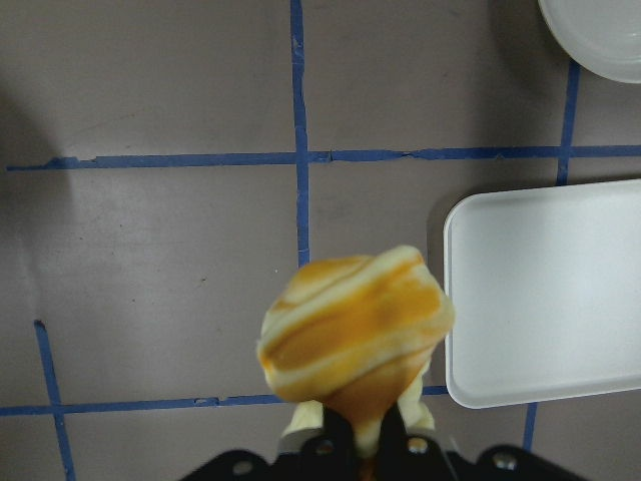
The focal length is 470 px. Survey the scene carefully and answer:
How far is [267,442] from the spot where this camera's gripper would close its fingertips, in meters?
0.36

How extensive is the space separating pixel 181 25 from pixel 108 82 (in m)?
0.07

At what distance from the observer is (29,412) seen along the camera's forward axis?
452 millimetres

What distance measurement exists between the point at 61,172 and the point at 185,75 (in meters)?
0.13

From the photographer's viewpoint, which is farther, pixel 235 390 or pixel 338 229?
pixel 235 390

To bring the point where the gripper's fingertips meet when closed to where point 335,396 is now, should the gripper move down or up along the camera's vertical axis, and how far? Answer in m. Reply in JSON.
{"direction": "up", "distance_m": 0.018}

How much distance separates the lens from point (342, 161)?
40.7 cm

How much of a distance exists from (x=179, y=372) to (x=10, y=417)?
174mm

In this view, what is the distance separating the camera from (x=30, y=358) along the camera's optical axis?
43.7 centimetres

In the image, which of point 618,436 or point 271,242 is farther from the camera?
point 618,436

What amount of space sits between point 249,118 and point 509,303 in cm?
29.8

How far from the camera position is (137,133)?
0.39 meters

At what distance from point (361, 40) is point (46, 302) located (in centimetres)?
36.1

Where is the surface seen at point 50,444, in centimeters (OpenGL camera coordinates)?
(-27.2, -20.4, -46.4)

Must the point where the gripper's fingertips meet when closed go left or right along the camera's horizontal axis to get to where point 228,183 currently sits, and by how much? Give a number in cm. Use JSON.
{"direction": "left", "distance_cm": 9.3}

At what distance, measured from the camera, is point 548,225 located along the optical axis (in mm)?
433

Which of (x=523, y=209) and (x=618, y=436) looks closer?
(x=523, y=209)

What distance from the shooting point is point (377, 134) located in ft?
1.32

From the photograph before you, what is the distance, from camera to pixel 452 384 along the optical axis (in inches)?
18.45

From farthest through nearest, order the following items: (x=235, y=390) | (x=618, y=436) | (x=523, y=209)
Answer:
(x=618, y=436) > (x=235, y=390) > (x=523, y=209)

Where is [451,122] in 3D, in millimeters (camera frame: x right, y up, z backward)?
(111, 102, -404)

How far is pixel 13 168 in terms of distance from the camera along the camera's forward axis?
38.9cm

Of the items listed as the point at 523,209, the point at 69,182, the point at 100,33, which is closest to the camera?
the point at 100,33

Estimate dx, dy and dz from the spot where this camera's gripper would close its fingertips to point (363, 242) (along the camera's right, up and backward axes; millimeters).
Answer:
(25, 56, -268)

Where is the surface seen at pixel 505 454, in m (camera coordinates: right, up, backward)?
(0.042, -0.049, -0.106)

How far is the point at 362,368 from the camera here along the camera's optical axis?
4.59 inches

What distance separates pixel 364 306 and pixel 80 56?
36.1 centimetres
